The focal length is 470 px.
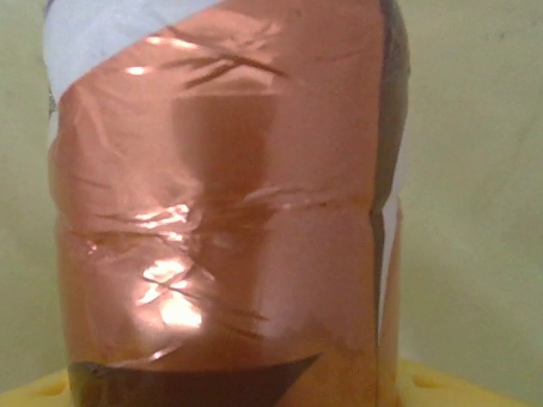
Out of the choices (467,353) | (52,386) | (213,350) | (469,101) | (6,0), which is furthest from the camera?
(467,353)

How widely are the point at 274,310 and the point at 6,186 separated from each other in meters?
0.144

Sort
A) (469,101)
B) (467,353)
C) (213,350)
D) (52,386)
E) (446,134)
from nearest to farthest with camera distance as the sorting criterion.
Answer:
(213,350)
(52,386)
(469,101)
(446,134)
(467,353)

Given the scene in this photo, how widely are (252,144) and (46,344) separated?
208 millimetres

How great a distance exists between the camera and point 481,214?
0.211m

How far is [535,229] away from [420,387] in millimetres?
134

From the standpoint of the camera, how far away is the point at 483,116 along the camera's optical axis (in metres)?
0.173

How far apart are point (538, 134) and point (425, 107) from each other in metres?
0.040

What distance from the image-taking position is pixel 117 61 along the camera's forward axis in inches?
2.20

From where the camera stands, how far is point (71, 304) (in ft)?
0.193

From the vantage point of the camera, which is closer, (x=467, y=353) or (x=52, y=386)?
(x=52, y=386)

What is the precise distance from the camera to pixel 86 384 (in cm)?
5.7

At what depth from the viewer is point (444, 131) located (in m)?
0.190

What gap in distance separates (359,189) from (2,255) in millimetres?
163

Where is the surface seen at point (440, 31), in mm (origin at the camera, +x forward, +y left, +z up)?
(155, -54, 55)

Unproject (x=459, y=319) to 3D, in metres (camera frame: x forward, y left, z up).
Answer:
(0.265, -0.103, -0.064)

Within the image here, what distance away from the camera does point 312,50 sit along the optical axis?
57 millimetres

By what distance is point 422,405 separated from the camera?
0.244ft

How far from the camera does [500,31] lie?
0.146 meters

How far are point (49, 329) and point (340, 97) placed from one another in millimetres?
209

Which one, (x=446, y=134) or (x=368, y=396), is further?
(x=446, y=134)

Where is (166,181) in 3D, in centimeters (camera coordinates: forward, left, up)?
(5.5, 1.3, 0.3)

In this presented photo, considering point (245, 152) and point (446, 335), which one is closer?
point (245, 152)
